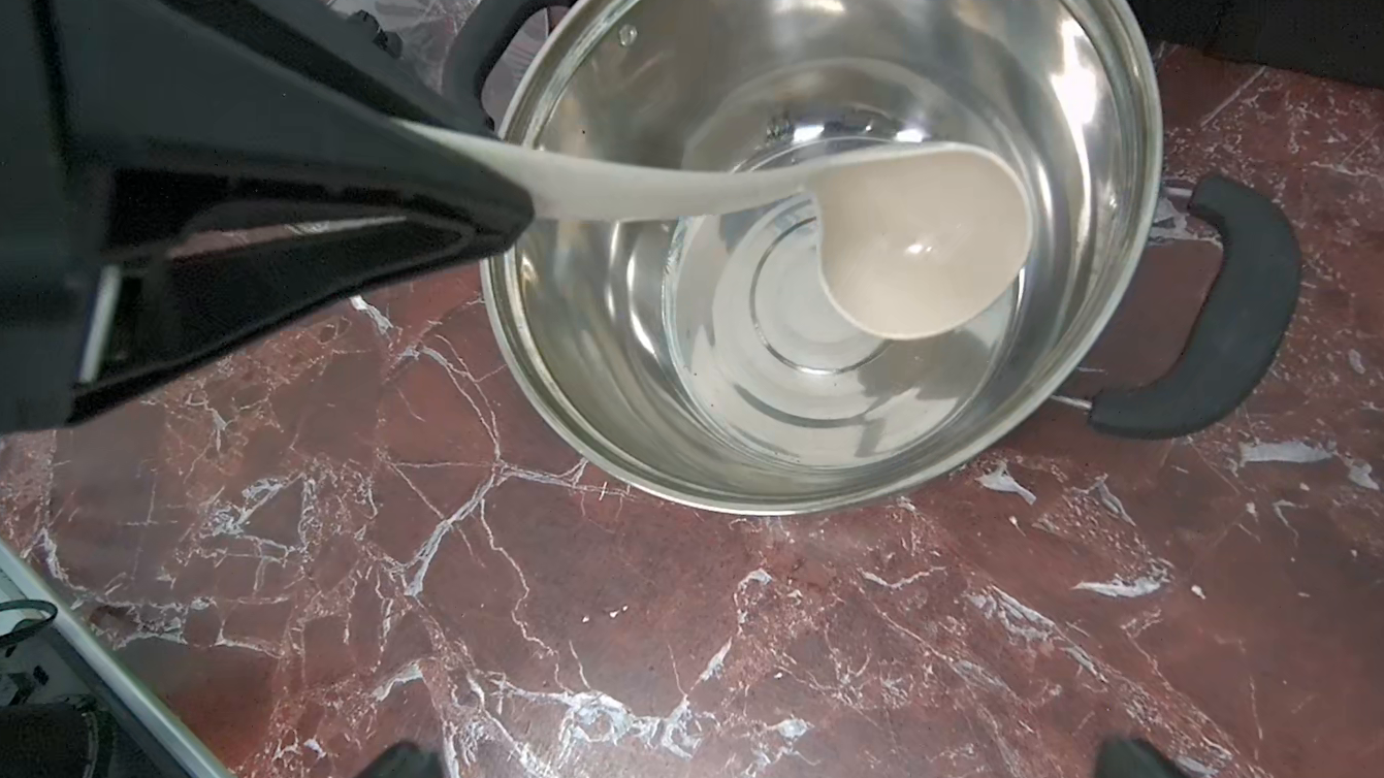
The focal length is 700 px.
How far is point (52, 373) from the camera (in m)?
0.071
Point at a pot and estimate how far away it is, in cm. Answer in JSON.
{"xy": [854, 8], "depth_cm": 32.7}
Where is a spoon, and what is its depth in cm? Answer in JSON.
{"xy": [923, 211], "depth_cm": 28.1}
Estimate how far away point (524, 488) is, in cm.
38.5
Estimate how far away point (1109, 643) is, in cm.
29.2
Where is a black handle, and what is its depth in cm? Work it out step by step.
Location: (1219, 369)
Edge pixels: (1155, 438), (1269, 201)
Apparent span = √((1269 - 1155)² + (438 - 201)²) = 263 px
True span ≈ 7.6 cm
Depth = focal length × true span / apparent span = 700 × 7.6 / 263 = 20.2 cm
